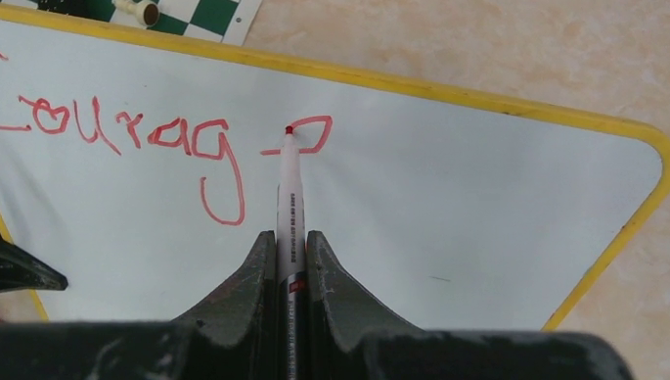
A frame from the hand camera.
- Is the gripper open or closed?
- The gripper is closed around an object.
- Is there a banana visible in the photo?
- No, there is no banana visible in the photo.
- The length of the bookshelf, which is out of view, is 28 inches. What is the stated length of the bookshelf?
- 28 inches.
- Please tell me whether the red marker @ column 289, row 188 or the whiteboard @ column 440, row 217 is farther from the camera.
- The whiteboard.
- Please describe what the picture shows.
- A black gripper holds a white marker with a red tip over a yellow-edged whiteboard bearing red handwriting, with part of a green and white checkered board visible at the top left.
